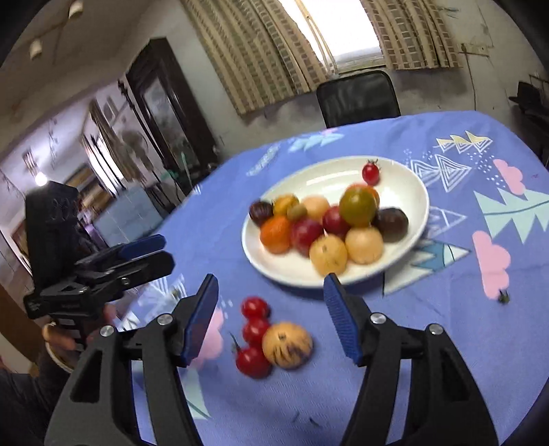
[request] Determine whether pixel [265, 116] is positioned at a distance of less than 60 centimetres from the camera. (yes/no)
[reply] no
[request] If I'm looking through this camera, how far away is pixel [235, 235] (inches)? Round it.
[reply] 14 inches
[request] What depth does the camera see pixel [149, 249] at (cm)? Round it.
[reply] 22 centimetres
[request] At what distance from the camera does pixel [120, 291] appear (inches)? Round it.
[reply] 4 inches
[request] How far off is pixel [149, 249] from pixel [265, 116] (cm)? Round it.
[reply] 143 centimetres
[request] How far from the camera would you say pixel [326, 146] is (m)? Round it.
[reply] 0.49 metres
